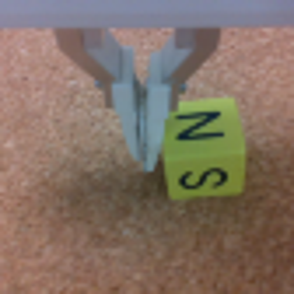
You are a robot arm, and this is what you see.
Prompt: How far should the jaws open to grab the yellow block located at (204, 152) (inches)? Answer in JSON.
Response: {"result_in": 1.3}

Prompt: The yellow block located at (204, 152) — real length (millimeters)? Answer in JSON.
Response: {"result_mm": 45}

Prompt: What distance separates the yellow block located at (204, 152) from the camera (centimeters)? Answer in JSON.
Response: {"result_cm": 15.6}

